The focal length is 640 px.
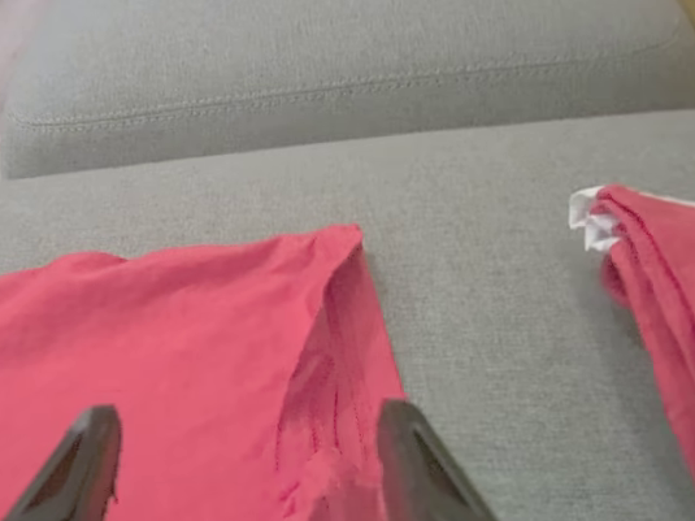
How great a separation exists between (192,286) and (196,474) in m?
0.083

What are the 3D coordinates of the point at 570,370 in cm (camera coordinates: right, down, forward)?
(7.4, 3.8, 22.7)

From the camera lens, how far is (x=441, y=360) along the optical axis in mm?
229

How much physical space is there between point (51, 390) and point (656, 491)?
0.199 meters

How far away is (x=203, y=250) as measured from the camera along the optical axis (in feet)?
0.836

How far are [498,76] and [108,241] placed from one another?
1.019 ft

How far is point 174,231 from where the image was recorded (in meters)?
0.298

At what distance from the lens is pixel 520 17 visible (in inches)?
19.92

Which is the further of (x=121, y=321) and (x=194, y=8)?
(x=194, y=8)

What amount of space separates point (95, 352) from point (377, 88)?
12.56 inches

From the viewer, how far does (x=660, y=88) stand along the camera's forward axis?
1.678ft

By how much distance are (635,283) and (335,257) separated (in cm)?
10.1

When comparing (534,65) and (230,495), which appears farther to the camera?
(534,65)

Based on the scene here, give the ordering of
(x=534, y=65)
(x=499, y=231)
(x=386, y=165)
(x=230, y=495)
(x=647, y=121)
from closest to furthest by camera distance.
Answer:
(x=230, y=495)
(x=499, y=231)
(x=386, y=165)
(x=647, y=121)
(x=534, y=65)

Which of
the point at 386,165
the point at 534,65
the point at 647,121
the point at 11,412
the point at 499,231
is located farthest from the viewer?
the point at 534,65

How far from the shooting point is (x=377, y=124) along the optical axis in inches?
19.27

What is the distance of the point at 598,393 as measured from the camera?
219mm

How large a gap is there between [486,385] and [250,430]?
0.265ft

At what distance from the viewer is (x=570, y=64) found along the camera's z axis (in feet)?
1.618

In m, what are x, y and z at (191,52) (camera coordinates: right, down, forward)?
(-0.119, -0.156, 0.502)

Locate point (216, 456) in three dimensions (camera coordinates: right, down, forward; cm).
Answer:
(-4.1, 6.2, 19.5)

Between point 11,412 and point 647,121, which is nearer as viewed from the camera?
point 11,412

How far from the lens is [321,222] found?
0.969 ft
